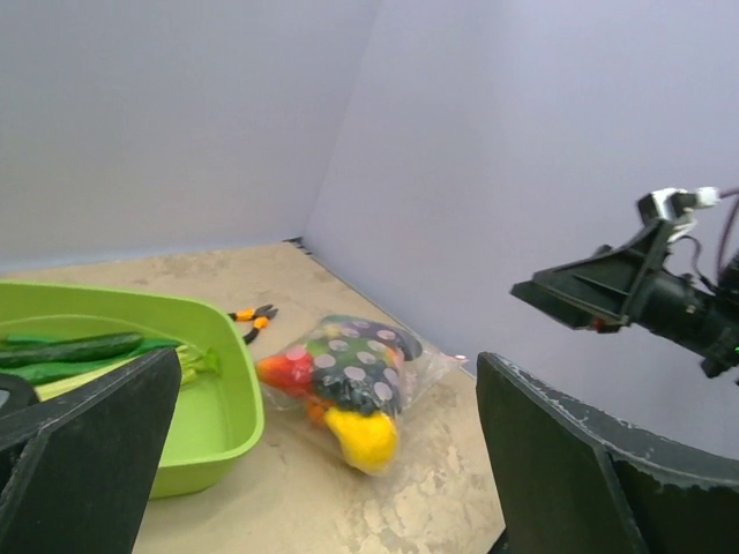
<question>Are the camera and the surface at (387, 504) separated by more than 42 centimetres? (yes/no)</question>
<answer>Yes</answer>
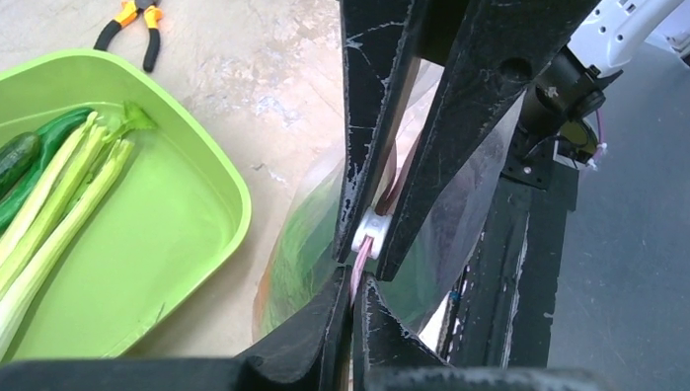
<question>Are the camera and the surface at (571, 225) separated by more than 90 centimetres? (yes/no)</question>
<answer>No</answer>
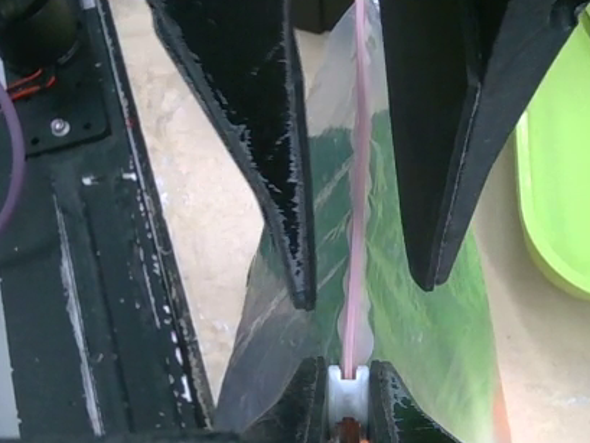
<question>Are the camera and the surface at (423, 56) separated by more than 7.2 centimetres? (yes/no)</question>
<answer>Yes</answer>
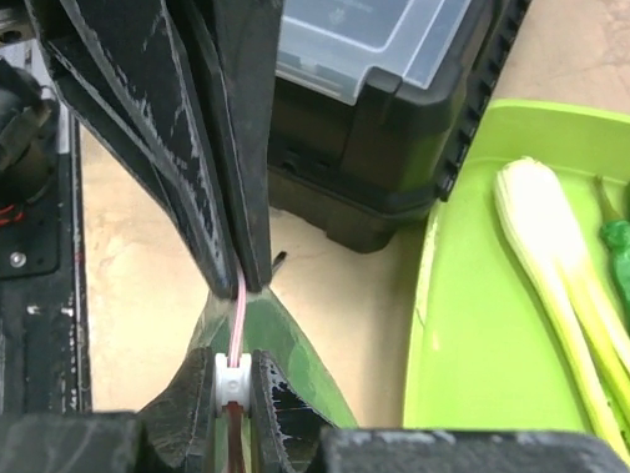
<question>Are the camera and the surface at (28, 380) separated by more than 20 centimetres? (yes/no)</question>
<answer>Yes</answer>
